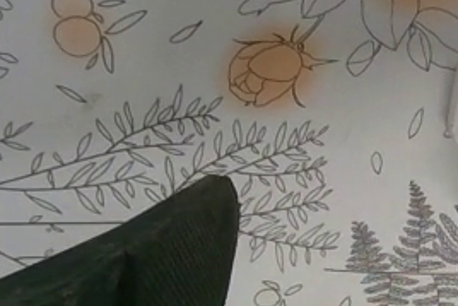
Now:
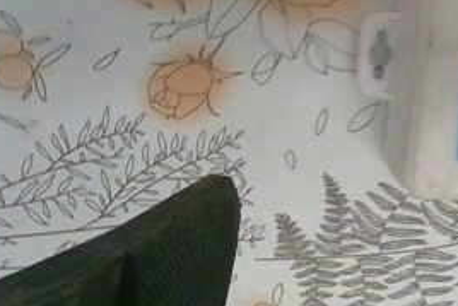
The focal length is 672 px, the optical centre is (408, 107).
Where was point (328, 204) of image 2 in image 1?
[411, 215]
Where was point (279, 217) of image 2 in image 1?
[356, 226]
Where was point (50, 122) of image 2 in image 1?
[115, 97]
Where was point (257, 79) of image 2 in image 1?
[351, 69]
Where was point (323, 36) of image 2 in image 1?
[430, 28]
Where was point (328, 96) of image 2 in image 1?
[427, 96]
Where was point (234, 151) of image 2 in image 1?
[316, 148]
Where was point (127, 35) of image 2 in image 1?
[212, 5]
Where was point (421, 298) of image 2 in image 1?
out of view
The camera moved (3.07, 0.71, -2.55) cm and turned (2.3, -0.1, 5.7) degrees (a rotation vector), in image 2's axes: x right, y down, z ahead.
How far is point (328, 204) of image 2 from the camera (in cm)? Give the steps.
In image 1: (411, 215)
Lens distortion: small
Corrected for the turn = (411, 215) rotated by (-2.3, 0.1, -5.7) degrees = (424, 242)
Disparity in x = 424 - 328 = 96 px
Pixels from centre = 424 - 408 = 16 px
Depth = (focal length × move right - pixels from centre × move ahead) / disparity = (672 × 3.07 - 16 × (-2.55)) / 96 = (2063.04 - (-40.8)) / 96 = 2103.84 / 96 = 21.9 cm
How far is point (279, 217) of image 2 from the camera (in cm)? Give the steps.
In image 1: (356, 226)
Lens distortion: small
Corrected for the turn = (356, 226) rotated by (-2.3, 0.1, -5.7) degrees = (370, 259)
Disparity in x = 370 - 279 = 91 px
Pixels from centre = 370 - 408 = -38 px
Depth = (focal length × move right - pixels from centre × move ahead) / disparity = (672 × 3.07 - (-38) × (-2.55)) / 91 = (2063.04 - 96.9) / 91 = 1966.14 / 91 = 21.6 cm
